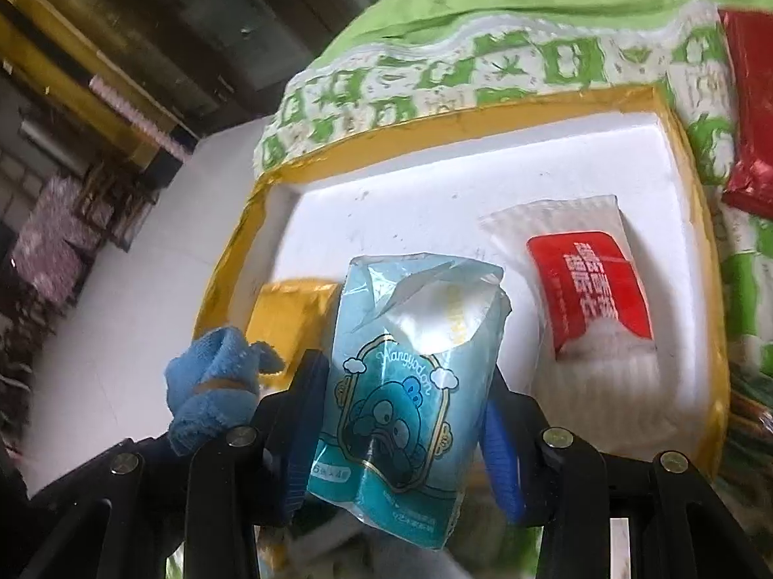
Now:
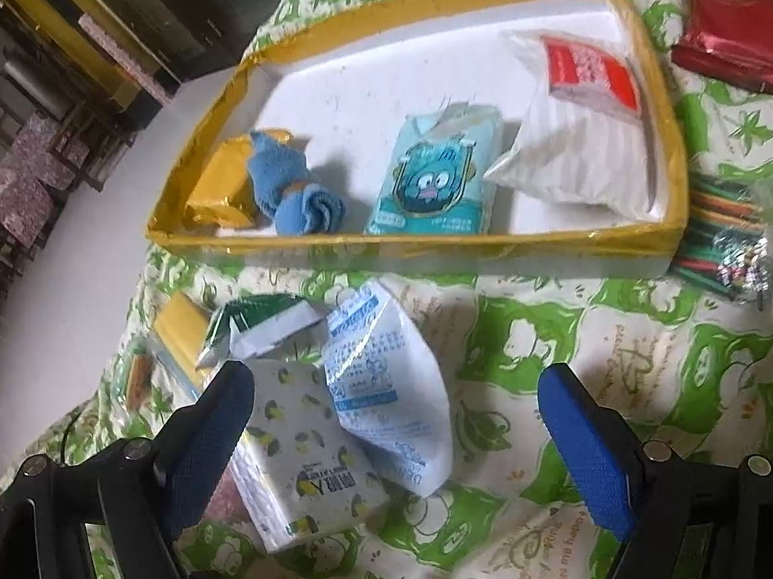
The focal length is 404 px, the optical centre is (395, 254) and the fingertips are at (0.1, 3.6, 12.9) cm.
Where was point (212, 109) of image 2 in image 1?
[231, 241]
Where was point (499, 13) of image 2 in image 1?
[533, 134]
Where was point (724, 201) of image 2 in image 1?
[761, 407]
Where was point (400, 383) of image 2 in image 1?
out of view
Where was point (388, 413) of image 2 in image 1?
out of view
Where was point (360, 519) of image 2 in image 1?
out of view
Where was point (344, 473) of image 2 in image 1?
out of view
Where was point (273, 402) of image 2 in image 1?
out of view
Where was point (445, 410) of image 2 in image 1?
out of view
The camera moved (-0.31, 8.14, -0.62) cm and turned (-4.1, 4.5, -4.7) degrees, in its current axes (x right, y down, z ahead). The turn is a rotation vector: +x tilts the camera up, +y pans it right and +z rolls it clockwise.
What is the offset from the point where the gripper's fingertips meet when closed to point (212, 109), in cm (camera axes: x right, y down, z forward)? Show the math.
In image 1: (231, 241)
Lens distortion: too large to triangulate
Estimated depth: about 28.8 cm
Right of the camera: about -14.8 cm
Down from the camera: about -11.8 cm
From the fingertips = (right, down, depth) - fingertips = (-14.8, -11.8, 28.8) - (0.1, 3.6, 12.9) = (-14.9, -15.4, 15.9) cm
If I closed now, would that point be between the fingertips? no
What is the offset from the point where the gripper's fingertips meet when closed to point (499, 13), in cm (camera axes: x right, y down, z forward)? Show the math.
In image 1: (533, 134)
Lens distortion: too large to triangulate
Estimated depth: about 23.0 cm
Right of the camera: about 7.0 cm
Down from the camera: about -16.2 cm
From the fingertips = (right, down, depth) - fingertips = (7.0, -16.2, 23.0) - (0.1, 3.6, 12.9) = (6.9, -19.8, 10.1) cm
If I closed now, would that point be between the fingertips? no
